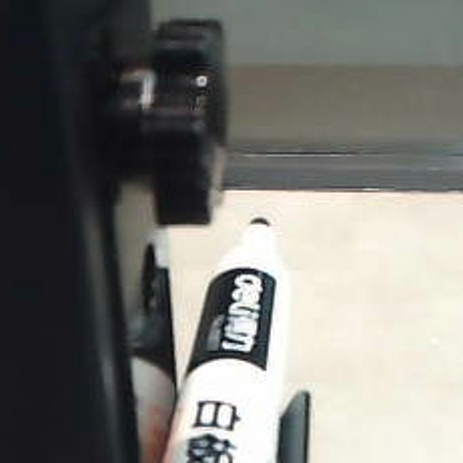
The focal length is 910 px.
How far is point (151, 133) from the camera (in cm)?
8.9
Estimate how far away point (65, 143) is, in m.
0.081
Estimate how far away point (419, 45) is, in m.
1.765
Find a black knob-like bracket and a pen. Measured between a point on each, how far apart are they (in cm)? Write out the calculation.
Black knob-like bracket: at (163, 107), depth ≈ 9.0 cm
Pen: at (233, 335), depth ≈ 13.6 cm
Gap across the image ≈ 3.1 cm
Depth gap = 13.6 - 9.0 = 4.6 cm
Straight-line distance = √(gap across the image² + depth gap²) = √(3.1² + 4.6²) = 5.5 cm
